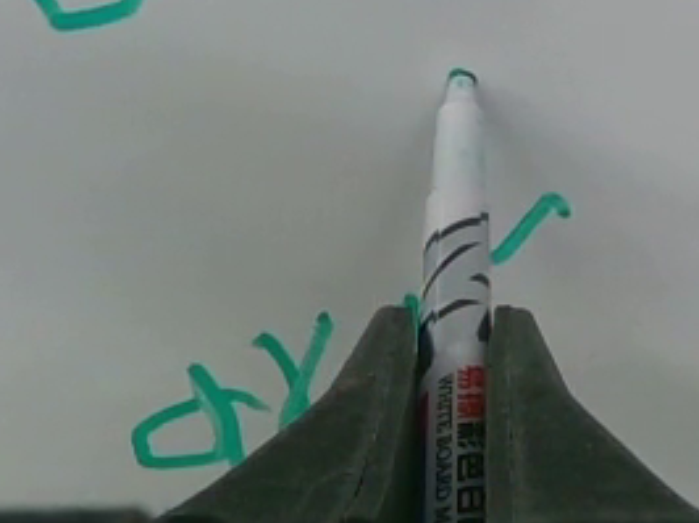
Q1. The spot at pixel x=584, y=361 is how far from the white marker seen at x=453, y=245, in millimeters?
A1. The direct distance between the white marker seen at x=453, y=245 and the spot at pixel x=584, y=361 works out to 75 mm.

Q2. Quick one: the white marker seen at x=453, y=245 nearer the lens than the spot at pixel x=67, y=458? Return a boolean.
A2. True

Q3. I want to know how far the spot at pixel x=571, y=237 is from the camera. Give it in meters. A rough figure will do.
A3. The z-distance from the camera to the spot at pixel x=571, y=237 is 0.19 m.

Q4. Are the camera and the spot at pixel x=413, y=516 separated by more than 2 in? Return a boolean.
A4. True

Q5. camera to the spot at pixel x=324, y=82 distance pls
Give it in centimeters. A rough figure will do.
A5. The camera sees the spot at pixel x=324, y=82 at a depth of 18 cm.

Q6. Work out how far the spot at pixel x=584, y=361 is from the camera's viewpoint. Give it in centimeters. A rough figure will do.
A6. Measured from the camera, the spot at pixel x=584, y=361 is 21 cm away.

